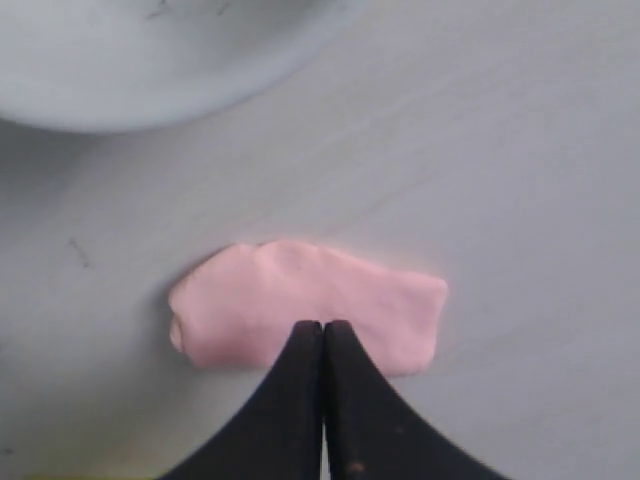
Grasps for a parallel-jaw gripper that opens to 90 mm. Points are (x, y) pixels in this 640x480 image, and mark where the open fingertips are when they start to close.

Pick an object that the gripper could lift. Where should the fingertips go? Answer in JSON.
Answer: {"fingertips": [[188, 235], [428, 384]]}

